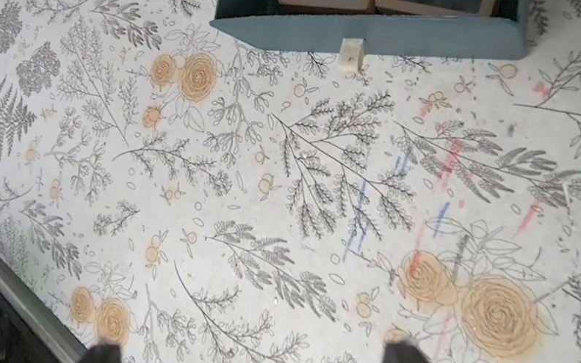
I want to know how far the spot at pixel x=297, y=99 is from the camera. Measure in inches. roughly 14.1 inches
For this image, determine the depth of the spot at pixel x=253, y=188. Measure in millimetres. roughly 369 millimetres
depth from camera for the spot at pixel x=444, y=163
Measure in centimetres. roughly 30.9 centimetres
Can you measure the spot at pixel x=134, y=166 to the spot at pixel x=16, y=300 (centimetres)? roughly 18.1 centimetres
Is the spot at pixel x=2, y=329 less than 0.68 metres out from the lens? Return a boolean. true
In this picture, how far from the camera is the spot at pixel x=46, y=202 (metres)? roughly 0.474 metres
